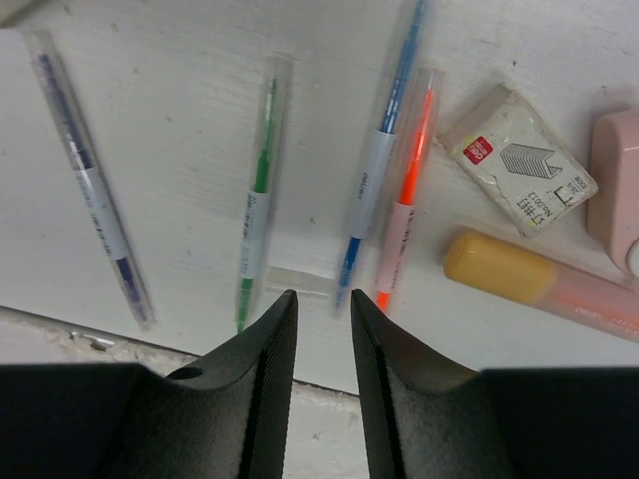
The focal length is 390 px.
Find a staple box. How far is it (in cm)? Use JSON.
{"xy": [519, 160], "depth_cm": 14.1}
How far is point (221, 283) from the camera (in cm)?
20.6
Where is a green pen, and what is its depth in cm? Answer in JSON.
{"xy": [257, 200], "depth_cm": 17.4}
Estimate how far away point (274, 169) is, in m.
0.17
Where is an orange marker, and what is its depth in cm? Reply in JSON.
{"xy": [539, 284], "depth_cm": 16.8}
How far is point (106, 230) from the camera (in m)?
0.19
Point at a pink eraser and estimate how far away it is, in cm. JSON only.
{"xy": [614, 180], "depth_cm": 13.7}
